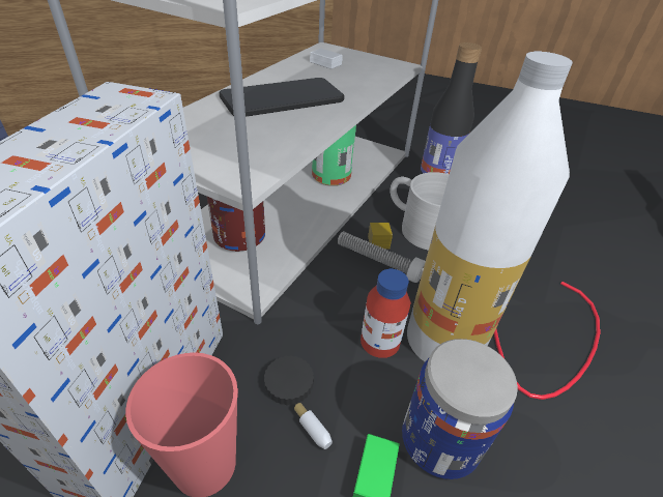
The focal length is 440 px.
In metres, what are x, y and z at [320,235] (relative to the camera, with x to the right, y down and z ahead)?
(-0.015, -0.018, 0.616)

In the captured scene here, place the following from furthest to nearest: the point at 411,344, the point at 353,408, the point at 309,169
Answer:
the point at 309,169 → the point at 411,344 → the point at 353,408

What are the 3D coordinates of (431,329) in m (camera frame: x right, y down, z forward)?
(0.102, 0.083, 0.444)

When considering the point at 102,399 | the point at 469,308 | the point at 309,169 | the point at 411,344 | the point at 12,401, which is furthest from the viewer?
the point at 309,169

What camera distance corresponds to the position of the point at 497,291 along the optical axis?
388 mm

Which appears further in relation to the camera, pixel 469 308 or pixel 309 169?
pixel 309 169

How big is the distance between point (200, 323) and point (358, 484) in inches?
7.96

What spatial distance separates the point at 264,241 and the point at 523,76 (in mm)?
389

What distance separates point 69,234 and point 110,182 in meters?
0.040

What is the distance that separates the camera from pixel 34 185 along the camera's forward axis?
214mm

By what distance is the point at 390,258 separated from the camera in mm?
569

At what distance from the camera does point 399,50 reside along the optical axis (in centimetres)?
113.9

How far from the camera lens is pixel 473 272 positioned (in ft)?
1.232

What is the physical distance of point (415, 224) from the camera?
1.982 ft

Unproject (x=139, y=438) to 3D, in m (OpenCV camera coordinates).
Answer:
(-0.126, 0.124, 0.286)

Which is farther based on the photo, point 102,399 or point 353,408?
point 353,408

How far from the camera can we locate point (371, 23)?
3.681 feet

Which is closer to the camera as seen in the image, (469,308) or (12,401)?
(12,401)

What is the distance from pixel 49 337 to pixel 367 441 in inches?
10.64

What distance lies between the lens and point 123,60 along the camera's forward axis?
7.896 ft

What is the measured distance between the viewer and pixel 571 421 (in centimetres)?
43.4

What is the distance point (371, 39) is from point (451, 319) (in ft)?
3.129

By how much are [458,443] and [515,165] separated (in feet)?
0.706
